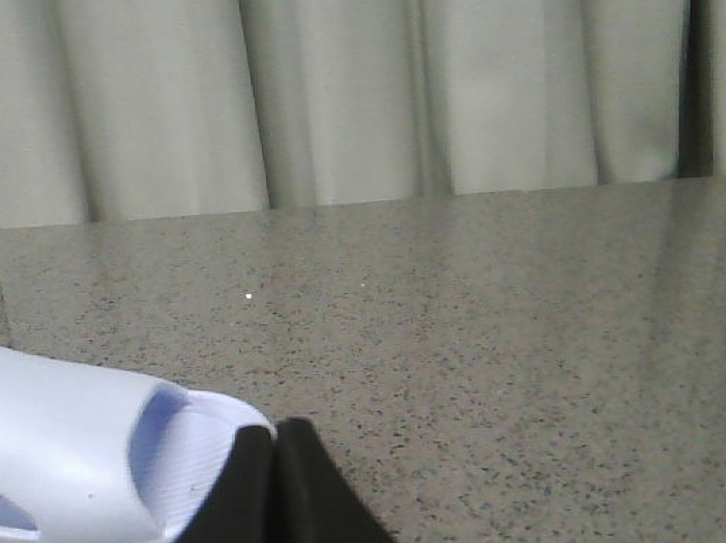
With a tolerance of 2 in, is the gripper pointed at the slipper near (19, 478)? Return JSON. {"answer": false}
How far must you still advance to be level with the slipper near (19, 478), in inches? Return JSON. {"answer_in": 3.3}
